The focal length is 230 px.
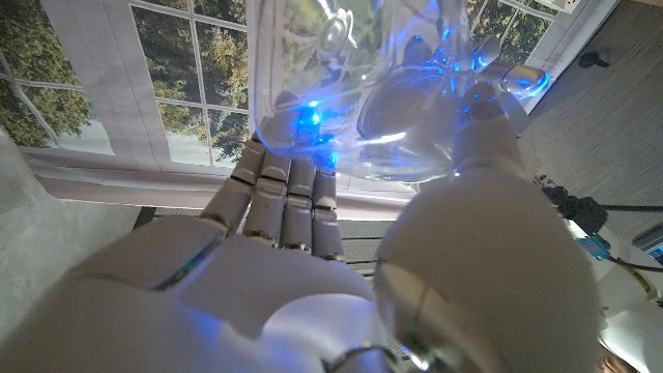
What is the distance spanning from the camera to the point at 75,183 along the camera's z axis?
72.8 centimetres

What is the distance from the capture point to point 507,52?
74.2 centimetres

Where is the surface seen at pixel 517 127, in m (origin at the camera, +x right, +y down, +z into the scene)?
(0.181, -0.061, 0.231)

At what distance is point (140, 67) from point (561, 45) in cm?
124.1

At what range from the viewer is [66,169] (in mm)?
697

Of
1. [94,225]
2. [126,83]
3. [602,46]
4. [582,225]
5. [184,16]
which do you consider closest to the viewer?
[582,225]

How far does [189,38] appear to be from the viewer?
0.546m

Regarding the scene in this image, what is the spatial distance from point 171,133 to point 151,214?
1089 mm

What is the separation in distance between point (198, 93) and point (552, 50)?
1108mm

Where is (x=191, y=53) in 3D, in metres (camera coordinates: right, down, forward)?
(-0.350, -0.318, 0.564)

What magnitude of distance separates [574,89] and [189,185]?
2.031m

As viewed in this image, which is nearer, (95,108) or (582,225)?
(582,225)

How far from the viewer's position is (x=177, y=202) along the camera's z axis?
0.830m

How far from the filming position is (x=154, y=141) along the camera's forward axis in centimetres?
69.1

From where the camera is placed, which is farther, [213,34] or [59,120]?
[59,120]

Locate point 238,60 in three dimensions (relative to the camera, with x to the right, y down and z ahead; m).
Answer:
(-0.247, -0.317, 0.592)

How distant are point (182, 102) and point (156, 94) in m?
0.059

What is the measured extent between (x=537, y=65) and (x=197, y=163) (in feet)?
3.873

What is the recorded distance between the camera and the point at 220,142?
2.388 ft

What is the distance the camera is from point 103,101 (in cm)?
59.8

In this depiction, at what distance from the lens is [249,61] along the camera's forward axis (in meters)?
0.598

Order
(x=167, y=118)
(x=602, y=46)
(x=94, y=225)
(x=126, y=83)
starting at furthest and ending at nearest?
(x=602, y=46), (x=94, y=225), (x=167, y=118), (x=126, y=83)

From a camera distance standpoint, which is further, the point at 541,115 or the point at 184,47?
the point at 541,115
